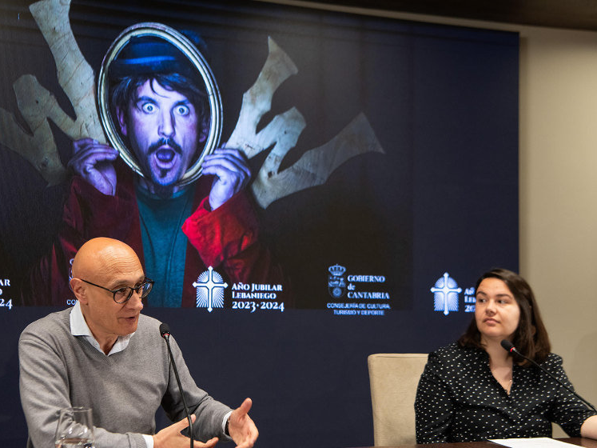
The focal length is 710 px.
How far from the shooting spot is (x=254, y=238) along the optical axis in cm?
372

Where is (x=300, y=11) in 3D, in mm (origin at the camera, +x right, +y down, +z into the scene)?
(13, -1172, 3921)

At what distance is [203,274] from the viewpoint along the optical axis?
3633mm

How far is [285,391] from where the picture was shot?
3774 mm

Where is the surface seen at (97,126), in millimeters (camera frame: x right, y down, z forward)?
(-994, -485, 3480)

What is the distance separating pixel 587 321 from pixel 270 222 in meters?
2.09

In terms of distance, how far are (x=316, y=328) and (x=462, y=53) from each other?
182 cm

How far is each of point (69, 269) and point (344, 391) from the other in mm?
1596

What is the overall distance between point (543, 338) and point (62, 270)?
7.14 ft

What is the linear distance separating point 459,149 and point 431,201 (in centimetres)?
36

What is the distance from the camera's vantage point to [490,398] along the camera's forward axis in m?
2.51

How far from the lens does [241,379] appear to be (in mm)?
3695

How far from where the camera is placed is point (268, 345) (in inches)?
147

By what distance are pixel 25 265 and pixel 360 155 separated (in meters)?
1.85

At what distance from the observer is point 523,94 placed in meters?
4.38

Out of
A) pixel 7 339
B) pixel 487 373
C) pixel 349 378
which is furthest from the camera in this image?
pixel 349 378

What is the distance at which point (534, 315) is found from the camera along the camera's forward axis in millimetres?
2715

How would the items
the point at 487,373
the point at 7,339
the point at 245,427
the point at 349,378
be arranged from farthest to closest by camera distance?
the point at 349,378 > the point at 7,339 > the point at 487,373 > the point at 245,427

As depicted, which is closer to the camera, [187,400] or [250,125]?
[187,400]

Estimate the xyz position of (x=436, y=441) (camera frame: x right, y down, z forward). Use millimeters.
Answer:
(466, 732, 2414)

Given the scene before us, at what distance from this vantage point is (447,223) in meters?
4.10

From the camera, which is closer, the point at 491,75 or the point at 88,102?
the point at 88,102

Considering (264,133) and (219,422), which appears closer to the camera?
(219,422)
